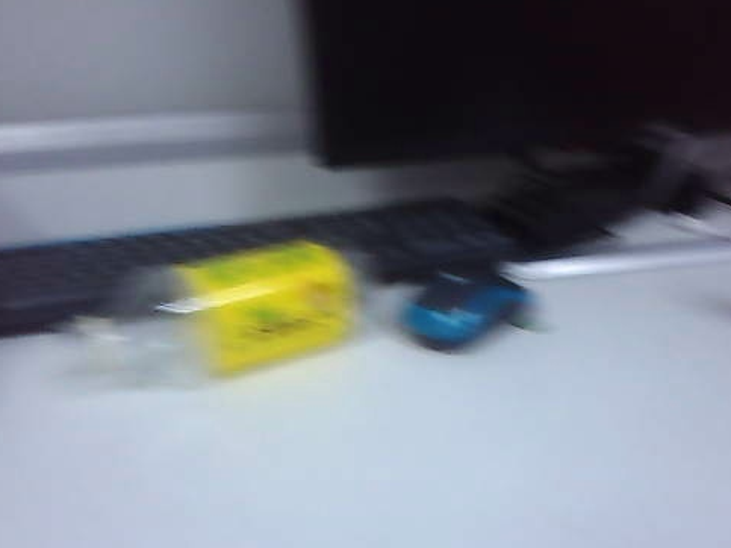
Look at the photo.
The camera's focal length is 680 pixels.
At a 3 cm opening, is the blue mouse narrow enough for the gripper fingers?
No.

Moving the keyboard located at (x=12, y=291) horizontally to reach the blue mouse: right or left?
Right.

